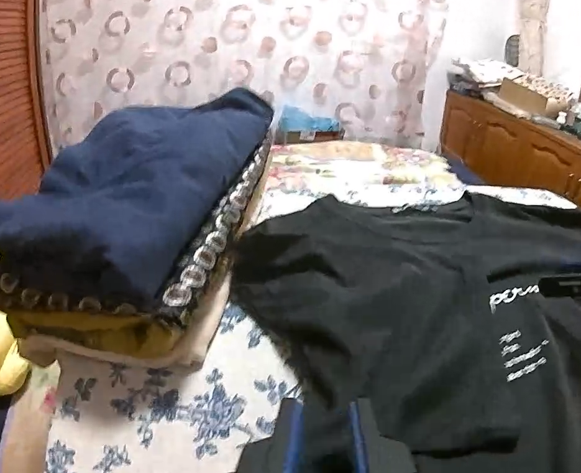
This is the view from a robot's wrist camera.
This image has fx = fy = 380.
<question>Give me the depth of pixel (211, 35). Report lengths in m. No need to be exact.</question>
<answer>roughly 1.8 meters</answer>
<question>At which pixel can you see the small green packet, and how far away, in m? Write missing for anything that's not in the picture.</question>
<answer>missing</answer>
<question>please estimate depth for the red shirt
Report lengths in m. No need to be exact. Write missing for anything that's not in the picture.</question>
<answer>missing</answer>
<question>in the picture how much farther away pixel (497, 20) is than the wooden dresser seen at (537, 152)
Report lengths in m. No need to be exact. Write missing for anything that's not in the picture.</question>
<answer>roughly 0.4 meters</answer>
